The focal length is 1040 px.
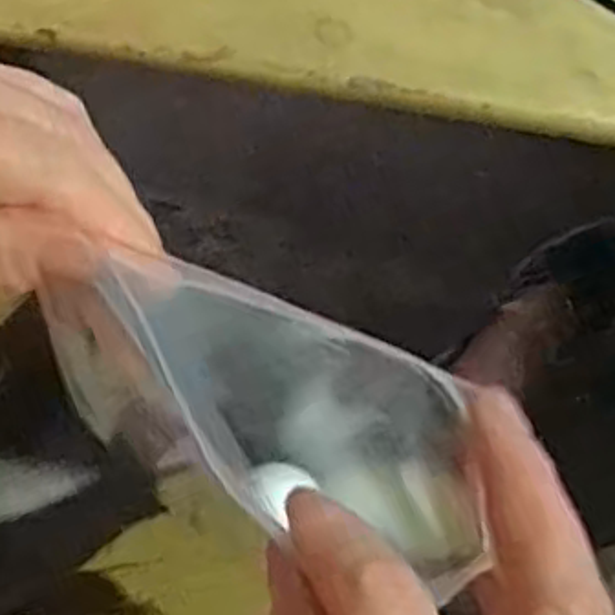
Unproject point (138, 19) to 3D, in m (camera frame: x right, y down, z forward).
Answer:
(-0.056, -0.096, 0.340)

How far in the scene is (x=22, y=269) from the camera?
246 millimetres

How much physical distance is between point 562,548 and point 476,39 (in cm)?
19.1

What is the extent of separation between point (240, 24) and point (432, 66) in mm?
64

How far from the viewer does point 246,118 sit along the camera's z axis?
999 mm

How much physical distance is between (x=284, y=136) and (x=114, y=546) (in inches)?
21.07

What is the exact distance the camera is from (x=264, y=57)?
34.2cm

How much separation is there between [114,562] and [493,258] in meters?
0.573

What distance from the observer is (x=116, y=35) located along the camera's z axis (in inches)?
13.34

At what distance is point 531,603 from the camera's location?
0.694 feet

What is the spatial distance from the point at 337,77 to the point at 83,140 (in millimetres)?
110

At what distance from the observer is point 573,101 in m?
0.348

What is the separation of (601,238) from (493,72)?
68.3 centimetres

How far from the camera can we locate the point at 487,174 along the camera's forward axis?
100.9 centimetres

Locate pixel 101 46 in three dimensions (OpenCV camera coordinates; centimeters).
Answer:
(-6.8, -8.7, 33.9)

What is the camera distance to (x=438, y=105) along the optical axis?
1.135ft

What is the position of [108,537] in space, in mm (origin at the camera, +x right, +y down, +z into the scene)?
(-113, 130, 586)

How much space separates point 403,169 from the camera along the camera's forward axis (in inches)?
40.10
